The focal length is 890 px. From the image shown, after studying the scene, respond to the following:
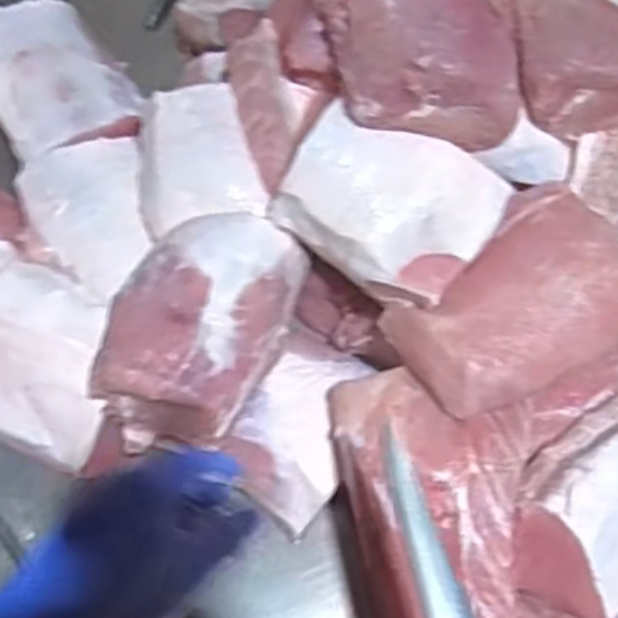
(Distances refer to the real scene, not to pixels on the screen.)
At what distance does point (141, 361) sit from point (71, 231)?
175 millimetres

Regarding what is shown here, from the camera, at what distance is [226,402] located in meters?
0.603

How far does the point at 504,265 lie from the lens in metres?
0.601

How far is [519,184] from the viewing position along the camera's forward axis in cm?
66.3

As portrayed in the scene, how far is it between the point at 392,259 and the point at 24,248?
0.948 ft

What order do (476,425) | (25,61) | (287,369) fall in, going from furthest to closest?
(25,61) → (287,369) → (476,425)

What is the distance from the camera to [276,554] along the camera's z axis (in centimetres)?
64.3

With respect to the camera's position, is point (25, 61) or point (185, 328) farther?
point (25, 61)

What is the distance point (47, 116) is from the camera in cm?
76.6

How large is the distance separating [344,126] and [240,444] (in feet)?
0.773

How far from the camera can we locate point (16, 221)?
2.454 ft

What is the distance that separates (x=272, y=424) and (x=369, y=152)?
0.204 m

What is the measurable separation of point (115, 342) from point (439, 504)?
0.788 feet

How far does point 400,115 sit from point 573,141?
14.9cm

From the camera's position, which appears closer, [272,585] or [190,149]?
[272,585]

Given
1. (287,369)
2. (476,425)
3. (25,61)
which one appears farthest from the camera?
(25,61)

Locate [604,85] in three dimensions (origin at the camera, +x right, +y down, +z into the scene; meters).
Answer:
(0.209, -0.158, 0.616)

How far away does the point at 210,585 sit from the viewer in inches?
24.97

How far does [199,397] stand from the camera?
59.0 cm

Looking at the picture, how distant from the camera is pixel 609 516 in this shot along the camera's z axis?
569 millimetres

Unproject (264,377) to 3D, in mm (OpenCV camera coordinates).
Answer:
(-32, 50, 652)

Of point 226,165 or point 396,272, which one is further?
point 226,165

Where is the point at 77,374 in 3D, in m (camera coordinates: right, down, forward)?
(-0.161, 0.046, 0.639)
